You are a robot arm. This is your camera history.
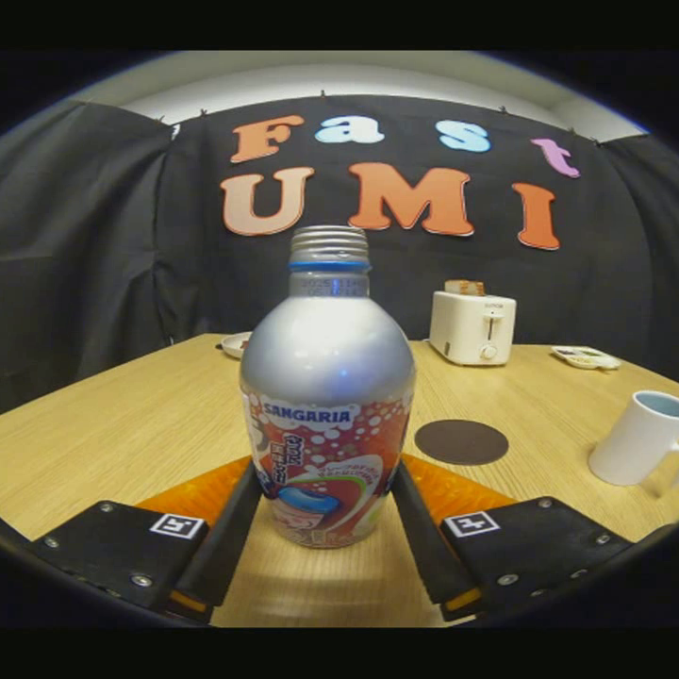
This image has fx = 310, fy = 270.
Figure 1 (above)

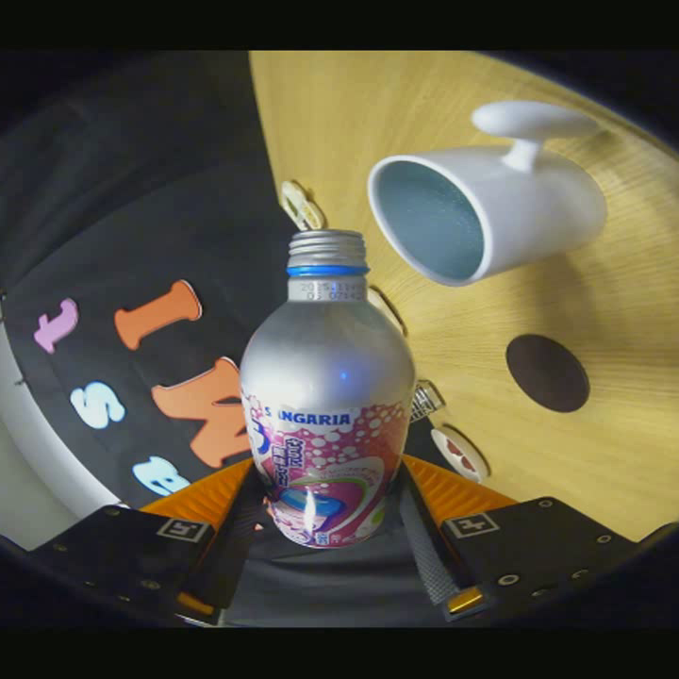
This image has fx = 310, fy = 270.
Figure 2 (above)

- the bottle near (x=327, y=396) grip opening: 6.1 centimetres
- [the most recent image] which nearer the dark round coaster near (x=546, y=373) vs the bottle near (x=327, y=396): the bottle
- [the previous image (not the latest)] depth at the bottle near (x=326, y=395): 9.7 centimetres
